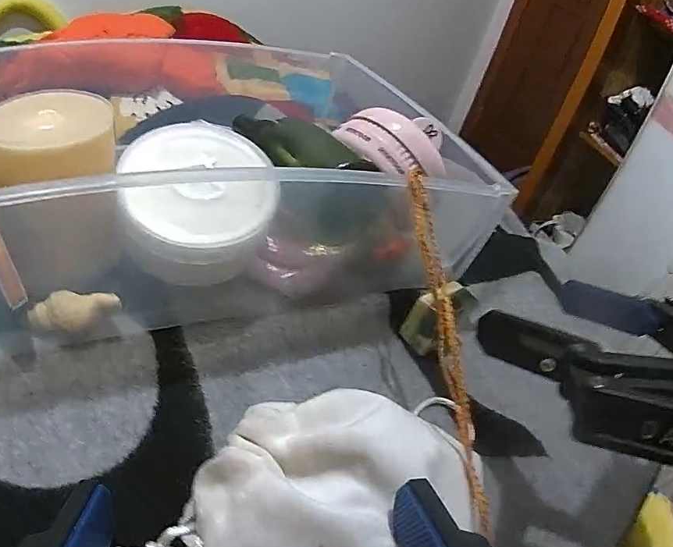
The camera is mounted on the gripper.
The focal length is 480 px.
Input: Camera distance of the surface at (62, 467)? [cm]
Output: That's 12.3 centimeters.
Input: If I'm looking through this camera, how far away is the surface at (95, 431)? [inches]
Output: I'd say 5.4 inches.
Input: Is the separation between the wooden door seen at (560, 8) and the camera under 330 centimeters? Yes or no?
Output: Yes.
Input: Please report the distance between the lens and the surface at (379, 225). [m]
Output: Around 0.198 meters.
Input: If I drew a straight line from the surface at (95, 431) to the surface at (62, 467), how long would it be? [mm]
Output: The distance is about 18 millimeters.
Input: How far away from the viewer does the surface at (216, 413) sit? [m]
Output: 0.160 meters.
